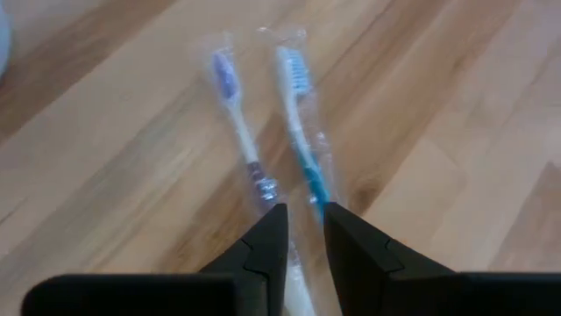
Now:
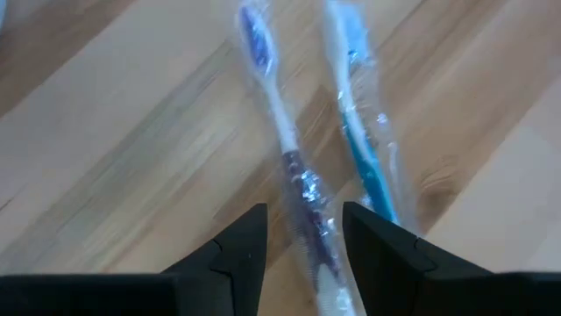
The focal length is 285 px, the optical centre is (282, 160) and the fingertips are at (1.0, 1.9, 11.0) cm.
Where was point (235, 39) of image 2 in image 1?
[206, 75]
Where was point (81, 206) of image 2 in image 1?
[78, 214]
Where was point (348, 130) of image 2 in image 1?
[296, 145]
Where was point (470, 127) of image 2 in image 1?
[387, 141]
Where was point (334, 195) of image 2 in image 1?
[287, 195]
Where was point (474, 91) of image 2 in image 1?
[390, 113]
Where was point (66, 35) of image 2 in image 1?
[62, 71]
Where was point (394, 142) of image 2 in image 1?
[330, 153]
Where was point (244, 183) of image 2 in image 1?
[217, 188]
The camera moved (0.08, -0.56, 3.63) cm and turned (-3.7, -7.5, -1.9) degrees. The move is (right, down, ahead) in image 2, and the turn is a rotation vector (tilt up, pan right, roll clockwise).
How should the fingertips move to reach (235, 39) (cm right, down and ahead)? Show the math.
In image 1: (206, 75)
Lens distortion: small
Corrected for the turn = (206, 75) rotated by (3.7, 7.5, 1.9) degrees = (247, 55)
Shift in y = 55 − 39 = 16 px
Pixels from centre = 55 − 160 = -105 px
Depth = (focal length × move down − pixels from centre × move ahead) ÷ shift = (285 × (-0.56) − (-105) × 3.63) ÷ 16 = (-159.6 − (-381.15)) ÷ 16 = 221.55 ÷ 16 = 13.8 cm
Right of the camera = (x − centre x) × depth ÷ focal length = (235 − 282) × 13.8 ÷ 285 = -2.3 cm
Down from the camera = (y − centre y) × depth ÷ focal length = (39 − 160) × 13.8 ÷ 285 = -5.9 cm
From the fingertips = (right, down, depth) − fingertips = (-2.3, -5.9, 13.8) − (1.0, 1.9, 11.0) = (-3.3, -7.8, 2.8) cm
Between the fingers? no
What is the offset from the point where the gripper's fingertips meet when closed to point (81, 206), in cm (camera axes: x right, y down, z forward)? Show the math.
In image 1: (78, 214)
Lens distortion: small
Corrected for the turn = (78, 214) rotated by (3.7, 7.5, 1.9) degrees = (130, 186)
Shift in x = 130 − 81 = 49 px
Pixels from centre = 130 − 282 = -152 px
Depth = (focal length × move right − pixels from centre × move ahead) ÷ shift = (285 × 0.08 − (-152) × 3.63) ÷ 49 = (22.8 − (-551.76)) ÷ 49 = 574.56 ÷ 49 = 11.7 cm
Right of the camera = (x − centre x) × depth ÷ focal length = (81 − 282) × 11.7 ÷ 285 = -8.3 cm
Down from the camera = (y − centre y) × depth ÷ focal length = (206 − 160) × 11.7 ÷ 285 = 1.9 cm
From the fingertips = (right, down, depth) − fingertips = (-8.3, 1.9, 11.7) − (1.0, 1.9, 11.0) = (-9.3, 0.0, 0.7) cm
Between the fingers? no
